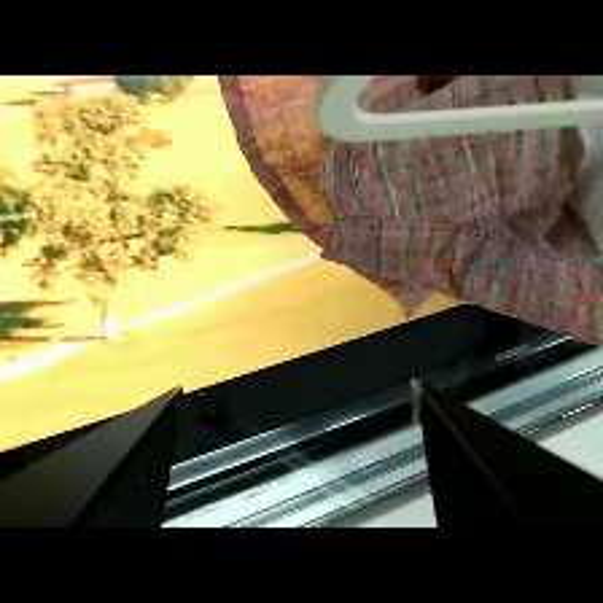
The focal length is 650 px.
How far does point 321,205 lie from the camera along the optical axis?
1.135ft

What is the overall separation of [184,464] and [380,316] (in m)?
0.13

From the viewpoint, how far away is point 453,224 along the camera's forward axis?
0.37m

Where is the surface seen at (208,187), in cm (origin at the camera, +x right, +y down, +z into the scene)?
(-3.6, -6.2, 32.2)

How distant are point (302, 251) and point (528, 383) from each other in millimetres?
177

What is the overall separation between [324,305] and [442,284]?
0.249 feet

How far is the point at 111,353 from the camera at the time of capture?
306 mm

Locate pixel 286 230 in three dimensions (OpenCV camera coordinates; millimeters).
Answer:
(3, -43, 339)

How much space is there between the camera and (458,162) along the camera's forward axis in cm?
36.9

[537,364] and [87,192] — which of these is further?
[537,364]

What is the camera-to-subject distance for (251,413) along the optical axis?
13.20 inches

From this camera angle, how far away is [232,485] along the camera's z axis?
0.33m

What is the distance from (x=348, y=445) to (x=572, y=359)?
0.566 feet

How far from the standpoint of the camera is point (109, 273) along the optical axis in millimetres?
304

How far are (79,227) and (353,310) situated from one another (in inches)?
5.90

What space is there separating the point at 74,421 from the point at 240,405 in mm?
82

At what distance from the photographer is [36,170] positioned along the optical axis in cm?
29.0

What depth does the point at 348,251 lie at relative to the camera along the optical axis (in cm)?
35.2

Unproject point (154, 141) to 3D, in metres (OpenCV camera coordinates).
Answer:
(-0.061, -0.082, 0.311)
